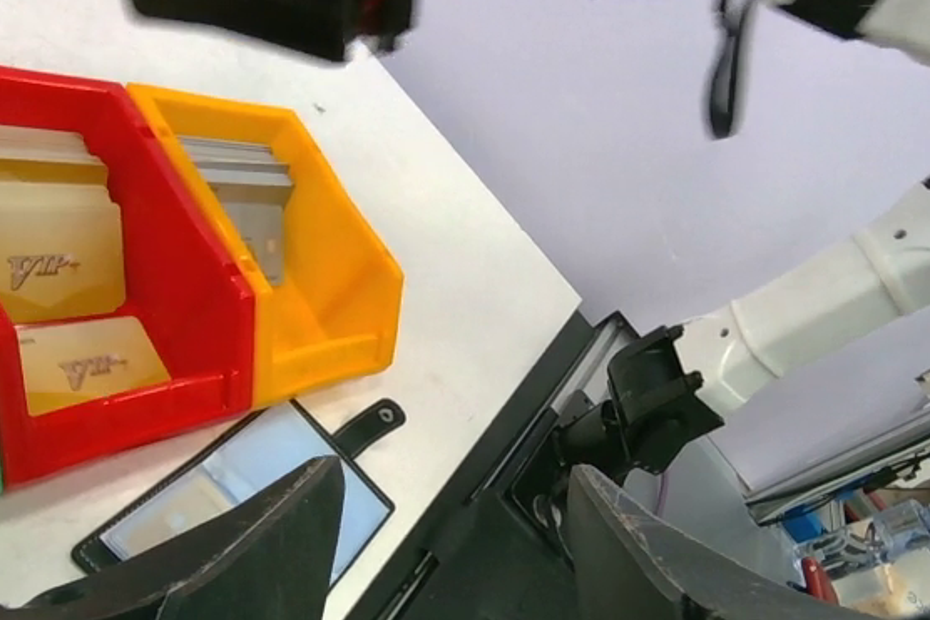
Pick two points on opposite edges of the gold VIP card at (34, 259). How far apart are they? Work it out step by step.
Physical span ≈ 6.7 cm
Endpoints: (34, 184), (34, 323)
Apparent span = 323 - 184 = 139 px
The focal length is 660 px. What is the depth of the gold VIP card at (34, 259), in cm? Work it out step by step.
Depth = focal length · physical span / apparent span = 660 · 6.7 / 139 = 31.8 cm
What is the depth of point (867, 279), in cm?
40.4
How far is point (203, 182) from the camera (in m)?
0.341
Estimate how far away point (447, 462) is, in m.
0.483
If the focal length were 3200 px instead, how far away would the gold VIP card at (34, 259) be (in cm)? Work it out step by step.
Depth = focal length · physical span / apparent span = 3200 · 6.7 / 139 = 154.2 cm
